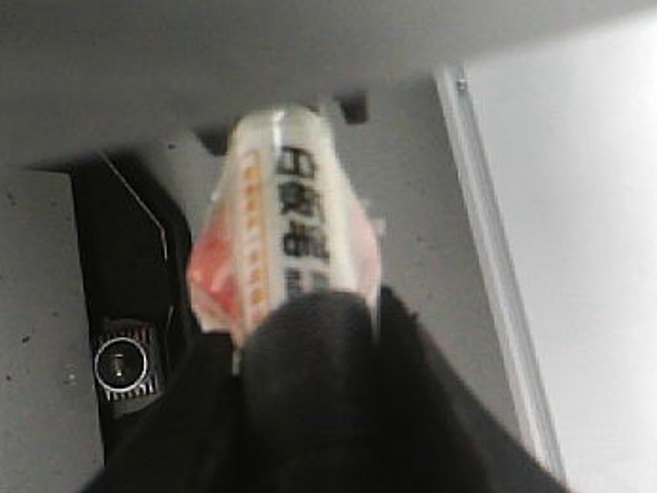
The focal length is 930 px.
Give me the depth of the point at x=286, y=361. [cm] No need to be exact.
10 cm

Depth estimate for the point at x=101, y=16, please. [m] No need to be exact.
0.13 m

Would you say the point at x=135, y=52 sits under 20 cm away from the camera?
yes

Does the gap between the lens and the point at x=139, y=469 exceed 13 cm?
no

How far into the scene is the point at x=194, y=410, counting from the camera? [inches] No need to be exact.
4 in

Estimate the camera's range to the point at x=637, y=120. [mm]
344 mm

